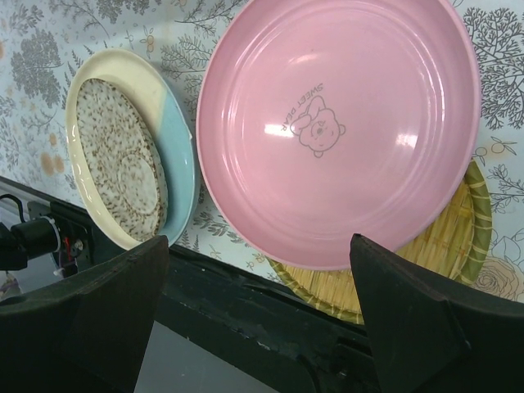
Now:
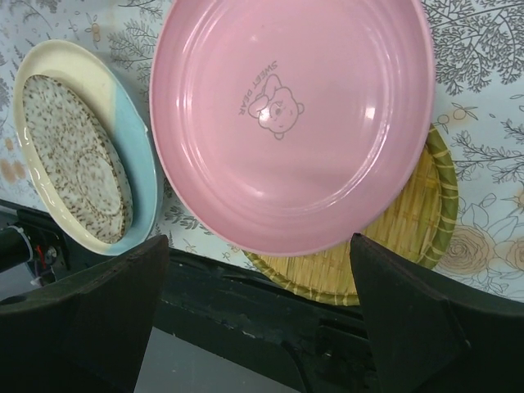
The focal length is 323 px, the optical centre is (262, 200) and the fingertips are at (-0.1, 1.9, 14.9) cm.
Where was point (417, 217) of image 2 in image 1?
[448, 244]
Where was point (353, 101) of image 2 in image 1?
[394, 128]
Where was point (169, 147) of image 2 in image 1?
[210, 155]
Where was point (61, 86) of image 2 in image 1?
[115, 90]
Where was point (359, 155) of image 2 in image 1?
[396, 179]
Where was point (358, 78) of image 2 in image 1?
[401, 106]
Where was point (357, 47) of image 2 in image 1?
[403, 77]
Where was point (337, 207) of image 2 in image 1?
[369, 228]
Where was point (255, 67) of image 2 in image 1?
[301, 87]
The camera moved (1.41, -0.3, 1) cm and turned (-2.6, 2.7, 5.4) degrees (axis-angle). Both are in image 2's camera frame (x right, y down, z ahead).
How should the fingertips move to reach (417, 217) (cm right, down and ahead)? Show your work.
Match in image 1: (448, 244)
Lens distortion: small
With the camera's turn undone = (448, 244) rotated by (2.6, -2.7, -5.4) degrees = (430, 212)
Shift in x = 430 - 417 = 13 px
Pixels from centre = 430 - 262 = 168 px
Depth = (focal length · move right - pixels from centre · move ahead) / shift = (323 · 1.41 - 168 · 1) / 13 = (455.43 - 168) / 13 = 287.43 / 13 = 22.1 cm
Right of the camera ≈ 10.8 cm
Down from the camera ≈ 1.2 cm
From the fingertips = (right, down, depth) - fingertips = (10.8, 1.2, 22.1) - (-0.1, 1.9, 14.9) = (10.9, -0.7, 7.2) cm
If I closed now, would that point be between the fingertips? no
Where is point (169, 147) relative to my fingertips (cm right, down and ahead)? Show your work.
Match in image 1: (210, 155)
Lens distortion: small
With the camera's turn undone = (210, 155) rotated by (2.6, -2.7, -5.4) degrees = (189, 145)
Shift in x = 189 - 169 = 20 px
Pixels from centre = 189 - 262 = -73 px
Depth = (focal length · move right - pixels from centre · move ahead) / shift = (323 · 1.41 - (-73) · 1) / 20 = (455.43 - (-73)) / 20 = 528.43 / 20 = 26.4 cm
Right of the camera = (x - centre x) · depth / focal length = (169 - 262) · 26.4 / 323 = -7.6 cm
Down from the camera = (y - centre y) · depth / focal length = (147 - 200) · 26.4 / 323 = -4.3 cm
From the fingertips = (right, down, depth) - fingertips = (-7.6, -4.3, 26.4) - (-0.1, 1.9, 14.9) = (-7.5, -6.2, 11.5) cm
If I closed now, would that point be between the fingertips? no
